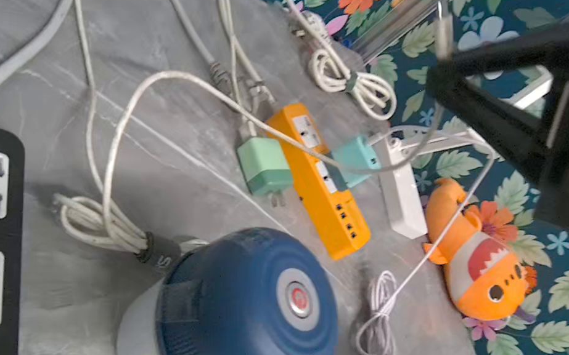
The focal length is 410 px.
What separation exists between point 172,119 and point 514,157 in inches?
10.23

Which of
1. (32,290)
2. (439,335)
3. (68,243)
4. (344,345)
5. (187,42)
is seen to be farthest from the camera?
(439,335)

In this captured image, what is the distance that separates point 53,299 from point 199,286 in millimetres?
101

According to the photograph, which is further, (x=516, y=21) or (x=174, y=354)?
(x=516, y=21)

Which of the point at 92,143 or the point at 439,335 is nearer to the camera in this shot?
the point at 92,143

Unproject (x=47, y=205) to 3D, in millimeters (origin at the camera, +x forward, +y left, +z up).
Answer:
(245, 141, -17)

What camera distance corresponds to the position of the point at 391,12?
0.736m

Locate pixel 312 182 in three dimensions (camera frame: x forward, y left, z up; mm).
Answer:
(435, -28, -8)

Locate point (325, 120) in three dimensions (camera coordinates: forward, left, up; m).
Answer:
(0.566, -0.053, 0.066)

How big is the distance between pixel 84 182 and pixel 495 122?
0.242 meters

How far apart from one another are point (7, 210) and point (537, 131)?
24.6cm

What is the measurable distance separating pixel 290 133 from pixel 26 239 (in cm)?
26.8

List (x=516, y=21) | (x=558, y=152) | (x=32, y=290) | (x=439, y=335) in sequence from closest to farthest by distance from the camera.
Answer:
(x=558, y=152) < (x=32, y=290) < (x=439, y=335) < (x=516, y=21)

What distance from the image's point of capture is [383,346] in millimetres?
420

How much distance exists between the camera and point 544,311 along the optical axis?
62.2cm

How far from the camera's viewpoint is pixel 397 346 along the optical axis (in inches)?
18.04

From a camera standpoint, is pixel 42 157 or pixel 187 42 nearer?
pixel 42 157

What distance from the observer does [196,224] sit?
0.323 meters

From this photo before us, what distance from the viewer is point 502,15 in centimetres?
69.0

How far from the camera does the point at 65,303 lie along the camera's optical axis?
0.226 m

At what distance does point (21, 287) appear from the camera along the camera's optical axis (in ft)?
0.702

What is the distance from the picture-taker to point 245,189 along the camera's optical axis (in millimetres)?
386

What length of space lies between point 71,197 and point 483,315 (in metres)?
0.570
